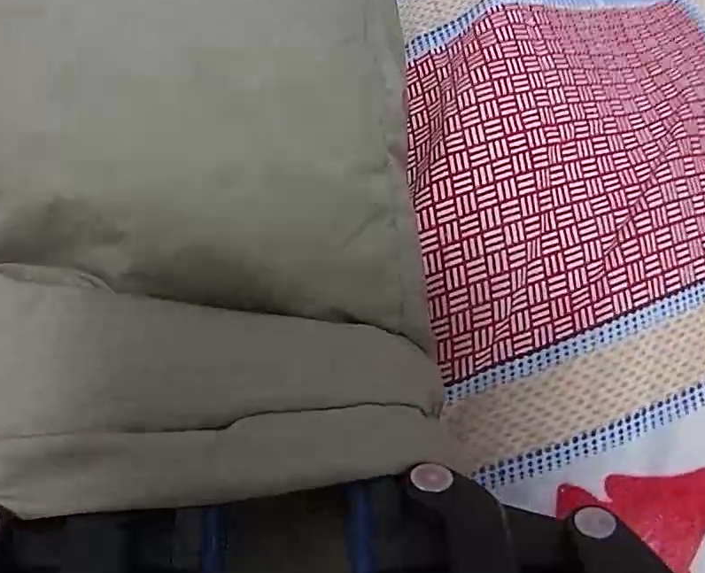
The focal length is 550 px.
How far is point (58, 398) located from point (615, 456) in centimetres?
11.8

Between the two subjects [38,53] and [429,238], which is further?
[429,238]

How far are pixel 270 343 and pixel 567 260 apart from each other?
0.250ft

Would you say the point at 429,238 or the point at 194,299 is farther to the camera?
the point at 429,238

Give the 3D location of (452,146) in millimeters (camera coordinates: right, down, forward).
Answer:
(27, -36, 139)

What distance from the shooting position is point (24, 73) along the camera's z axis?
3.59 inches

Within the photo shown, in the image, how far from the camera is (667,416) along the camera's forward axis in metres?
0.115

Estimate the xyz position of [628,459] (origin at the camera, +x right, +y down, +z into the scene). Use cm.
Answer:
(6.6, 4.2, 11.4)

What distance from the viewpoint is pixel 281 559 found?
0.310ft

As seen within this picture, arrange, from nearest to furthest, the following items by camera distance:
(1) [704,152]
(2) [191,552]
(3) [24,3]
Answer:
(2) [191,552], (3) [24,3], (1) [704,152]

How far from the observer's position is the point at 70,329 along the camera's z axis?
3.37 inches

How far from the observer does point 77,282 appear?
0.092 metres

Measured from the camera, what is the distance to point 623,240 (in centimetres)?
12.7

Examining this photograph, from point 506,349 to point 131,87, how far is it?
0.328 feet

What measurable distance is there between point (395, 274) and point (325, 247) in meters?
0.016

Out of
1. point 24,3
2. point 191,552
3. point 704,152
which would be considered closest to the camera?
point 191,552

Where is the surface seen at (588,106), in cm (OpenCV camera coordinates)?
(6.8, -4.9, 13.9)

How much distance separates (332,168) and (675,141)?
10.4cm

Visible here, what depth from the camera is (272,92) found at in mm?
103

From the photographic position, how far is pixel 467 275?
0.130 m

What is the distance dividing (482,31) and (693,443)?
12.9cm

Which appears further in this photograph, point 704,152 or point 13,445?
point 704,152

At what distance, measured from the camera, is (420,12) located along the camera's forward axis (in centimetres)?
15.6
